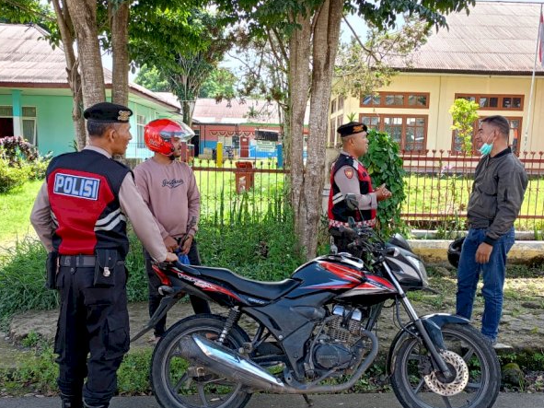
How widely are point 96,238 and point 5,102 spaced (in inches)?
702

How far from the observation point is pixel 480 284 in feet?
20.2

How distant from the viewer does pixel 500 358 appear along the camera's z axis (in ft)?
13.7

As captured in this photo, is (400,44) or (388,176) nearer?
(388,176)

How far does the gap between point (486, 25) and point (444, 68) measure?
19.8 ft

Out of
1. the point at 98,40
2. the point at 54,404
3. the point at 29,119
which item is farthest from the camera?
the point at 29,119

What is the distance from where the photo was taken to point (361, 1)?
5933mm

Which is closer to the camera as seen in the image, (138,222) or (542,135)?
(138,222)

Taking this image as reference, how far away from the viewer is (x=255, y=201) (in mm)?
6936

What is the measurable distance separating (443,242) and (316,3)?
140 inches

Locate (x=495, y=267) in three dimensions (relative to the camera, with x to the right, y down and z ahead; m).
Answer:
(1.77, 0.50, 4.13)

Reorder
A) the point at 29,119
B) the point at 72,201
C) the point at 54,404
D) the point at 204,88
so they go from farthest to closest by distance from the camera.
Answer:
the point at 204,88
the point at 29,119
the point at 54,404
the point at 72,201

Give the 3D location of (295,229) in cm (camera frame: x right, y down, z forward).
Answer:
(28, 31, 628)

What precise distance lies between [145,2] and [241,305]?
4.43m

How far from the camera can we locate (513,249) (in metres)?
6.96

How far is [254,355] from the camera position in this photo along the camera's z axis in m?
3.30

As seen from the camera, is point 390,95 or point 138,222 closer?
point 138,222

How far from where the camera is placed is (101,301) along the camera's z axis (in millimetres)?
2989

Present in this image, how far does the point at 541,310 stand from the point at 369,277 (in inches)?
120

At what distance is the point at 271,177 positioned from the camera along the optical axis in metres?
7.13

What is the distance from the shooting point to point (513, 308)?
538 cm

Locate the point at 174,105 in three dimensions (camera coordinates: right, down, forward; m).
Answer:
(-4.74, -4.78, 25.59)

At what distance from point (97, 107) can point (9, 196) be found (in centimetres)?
1045
